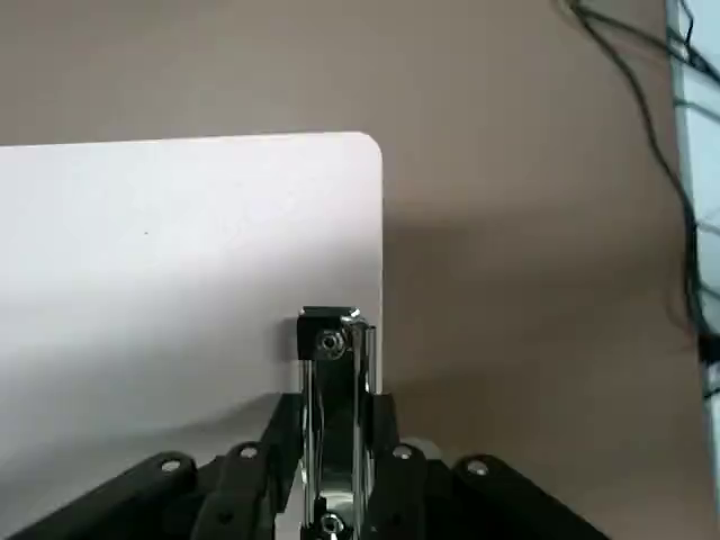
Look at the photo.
left-right and up-down from the gripper axis to the dark clip at 333,336 (inches) = 0.1 to the left; 1.2 up
sensor-to-dark clip at 333,336 distance (inches) = 5.9
